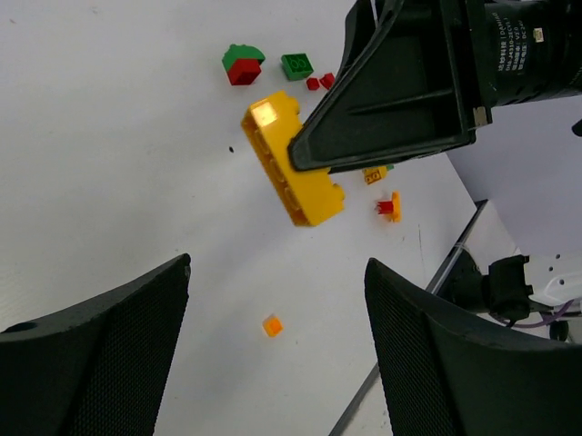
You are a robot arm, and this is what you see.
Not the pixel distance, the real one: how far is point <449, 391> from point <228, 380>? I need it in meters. 0.340 m
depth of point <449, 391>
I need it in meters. 0.069 m or so.
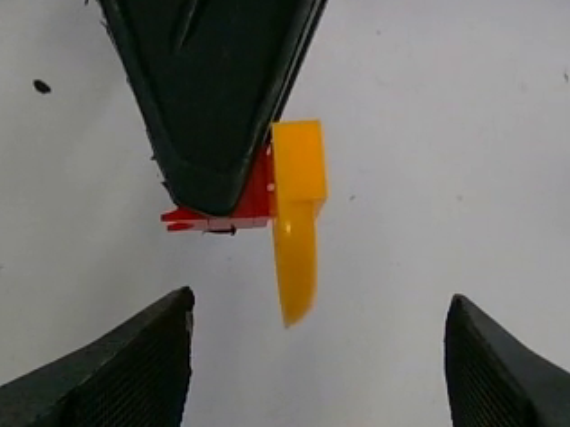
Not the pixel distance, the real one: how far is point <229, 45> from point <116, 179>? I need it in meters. 0.189 m
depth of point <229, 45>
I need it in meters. 0.146 m or so.
